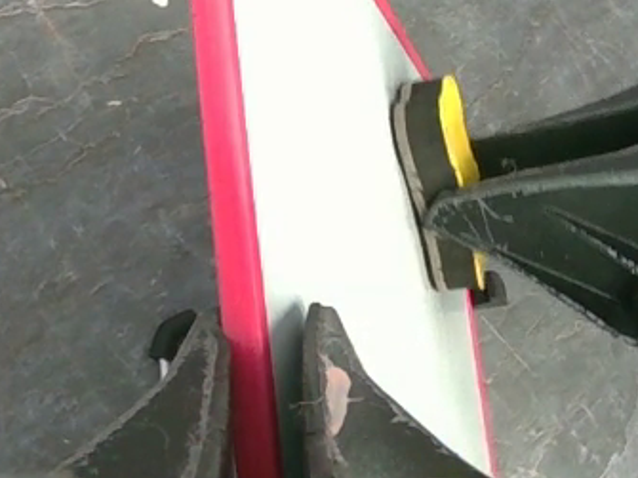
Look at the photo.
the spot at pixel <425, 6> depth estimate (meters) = 0.43
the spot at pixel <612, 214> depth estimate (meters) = 0.26
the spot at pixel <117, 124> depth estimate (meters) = 0.35
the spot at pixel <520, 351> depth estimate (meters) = 0.42
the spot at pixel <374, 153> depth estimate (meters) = 0.24
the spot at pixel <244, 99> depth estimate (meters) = 0.13
